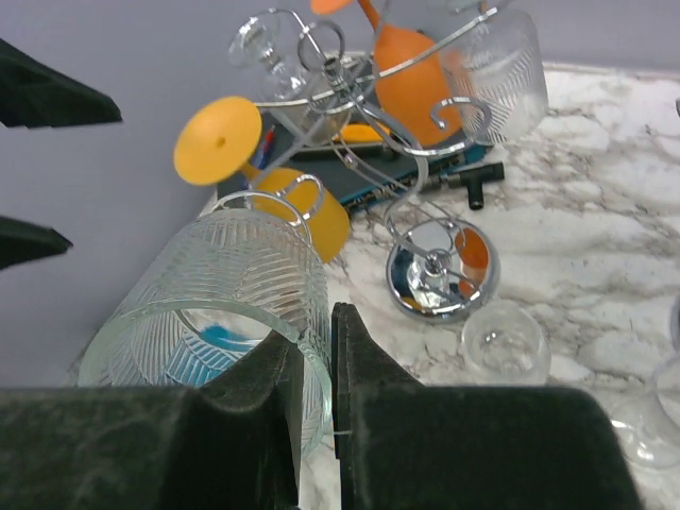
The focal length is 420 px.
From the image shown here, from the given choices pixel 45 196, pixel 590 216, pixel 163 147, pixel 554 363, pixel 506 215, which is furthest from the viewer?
pixel 163 147

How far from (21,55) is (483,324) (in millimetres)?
346

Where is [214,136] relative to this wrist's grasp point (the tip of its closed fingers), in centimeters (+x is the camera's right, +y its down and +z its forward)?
(-9.1, -11.1, 16.2)

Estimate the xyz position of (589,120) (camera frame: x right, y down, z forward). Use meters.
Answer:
(0.336, -0.188, 0.562)

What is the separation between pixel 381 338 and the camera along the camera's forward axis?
55.0 centimetres

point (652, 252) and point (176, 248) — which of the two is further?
point (652, 252)

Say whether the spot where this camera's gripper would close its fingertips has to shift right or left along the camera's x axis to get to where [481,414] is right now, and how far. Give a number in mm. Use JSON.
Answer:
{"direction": "right", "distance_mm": 17}

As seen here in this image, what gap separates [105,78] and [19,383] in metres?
0.542

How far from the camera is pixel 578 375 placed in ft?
1.432

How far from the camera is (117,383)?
0.413ft

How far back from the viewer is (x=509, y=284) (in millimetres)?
510

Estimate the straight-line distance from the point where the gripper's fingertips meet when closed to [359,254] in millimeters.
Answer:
476

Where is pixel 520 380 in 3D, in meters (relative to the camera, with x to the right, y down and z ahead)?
(0.129, 0.089, 0.302)

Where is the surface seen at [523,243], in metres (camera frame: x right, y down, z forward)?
(0.228, -0.018, 0.525)

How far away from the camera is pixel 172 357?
0.141 m

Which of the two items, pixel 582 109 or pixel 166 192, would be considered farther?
pixel 166 192

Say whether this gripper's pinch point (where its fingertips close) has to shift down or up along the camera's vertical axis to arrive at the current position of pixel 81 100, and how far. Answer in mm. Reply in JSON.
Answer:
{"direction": "up", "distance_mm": 109}

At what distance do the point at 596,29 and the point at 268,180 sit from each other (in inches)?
20.39

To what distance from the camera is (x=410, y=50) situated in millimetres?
366

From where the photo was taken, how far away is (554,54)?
0.625 m

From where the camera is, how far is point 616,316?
0.446m

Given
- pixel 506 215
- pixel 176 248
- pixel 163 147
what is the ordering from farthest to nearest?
pixel 163 147 → pixel 506 215 → pixel 176 248

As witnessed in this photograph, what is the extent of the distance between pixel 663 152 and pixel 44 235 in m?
0.624

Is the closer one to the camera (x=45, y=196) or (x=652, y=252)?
(x=652, y=252)

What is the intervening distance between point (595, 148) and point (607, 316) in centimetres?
23.0

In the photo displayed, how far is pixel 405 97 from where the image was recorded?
39.9 centimetres

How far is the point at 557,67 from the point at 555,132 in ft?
0.413
